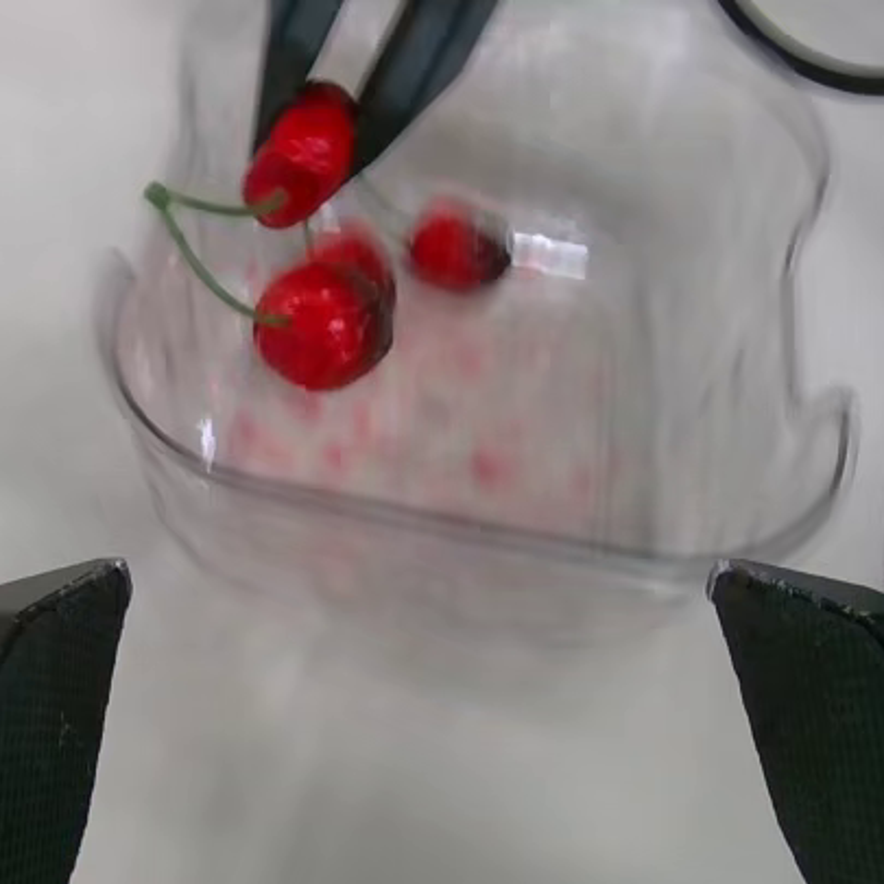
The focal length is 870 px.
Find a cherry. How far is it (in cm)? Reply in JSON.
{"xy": [459, 245], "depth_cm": 25.4}
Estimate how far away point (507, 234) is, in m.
0.278
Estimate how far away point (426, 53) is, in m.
0.174
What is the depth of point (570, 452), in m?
0.247
